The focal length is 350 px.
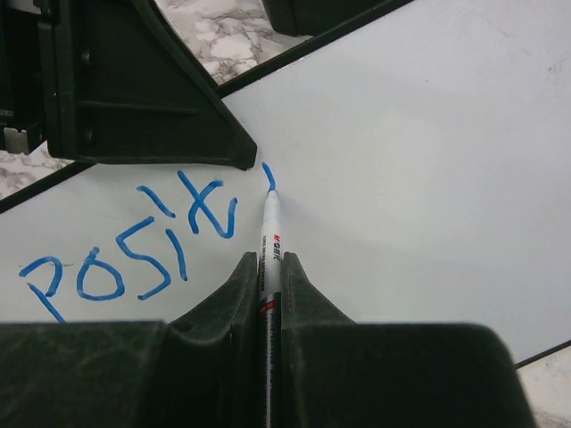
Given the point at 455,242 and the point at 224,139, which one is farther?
the point at 455,242

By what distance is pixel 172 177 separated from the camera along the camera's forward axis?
17.7 centimetres

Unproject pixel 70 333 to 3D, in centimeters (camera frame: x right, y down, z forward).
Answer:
(-2.2, 1.2, 3.5)

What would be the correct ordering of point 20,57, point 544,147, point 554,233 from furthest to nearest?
1. point 554,233
2. point 544,147
3. point 20,57

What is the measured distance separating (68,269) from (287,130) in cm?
13.8

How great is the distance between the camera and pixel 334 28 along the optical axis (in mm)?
162

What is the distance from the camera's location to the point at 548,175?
0.22m

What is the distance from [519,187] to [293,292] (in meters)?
0.19

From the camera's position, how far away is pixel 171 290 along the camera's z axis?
20.3 centimetres

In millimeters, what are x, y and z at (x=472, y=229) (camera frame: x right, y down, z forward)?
(119, 9, 224)

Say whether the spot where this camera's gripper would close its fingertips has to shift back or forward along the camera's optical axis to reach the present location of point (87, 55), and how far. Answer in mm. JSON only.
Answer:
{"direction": "back", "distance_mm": 23}

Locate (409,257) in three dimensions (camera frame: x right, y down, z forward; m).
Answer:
(0.078, 0.026, 0.224)

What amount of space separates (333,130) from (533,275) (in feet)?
0.63

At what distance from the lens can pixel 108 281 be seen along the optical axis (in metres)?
0.19

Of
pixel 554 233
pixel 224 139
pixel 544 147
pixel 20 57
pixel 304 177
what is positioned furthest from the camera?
pixel 554 233

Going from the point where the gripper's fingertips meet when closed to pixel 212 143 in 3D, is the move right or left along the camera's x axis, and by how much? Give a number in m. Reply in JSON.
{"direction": "left", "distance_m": 0.029}

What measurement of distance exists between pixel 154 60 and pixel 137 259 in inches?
4.14

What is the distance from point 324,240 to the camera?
0.678 ft

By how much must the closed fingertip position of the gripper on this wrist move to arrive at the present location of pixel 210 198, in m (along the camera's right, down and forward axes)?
(-0.035, -0.029, 0.034)

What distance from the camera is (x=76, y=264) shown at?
0.19 m

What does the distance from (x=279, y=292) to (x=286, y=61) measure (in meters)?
0.11

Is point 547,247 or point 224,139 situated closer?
point 224,139

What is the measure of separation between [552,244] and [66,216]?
1.002 ft

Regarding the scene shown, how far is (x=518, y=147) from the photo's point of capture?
0.670 ft

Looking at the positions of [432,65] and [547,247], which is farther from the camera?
[547,247]

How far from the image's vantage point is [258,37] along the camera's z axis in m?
0.45

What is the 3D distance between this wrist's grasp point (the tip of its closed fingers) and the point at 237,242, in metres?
0.05
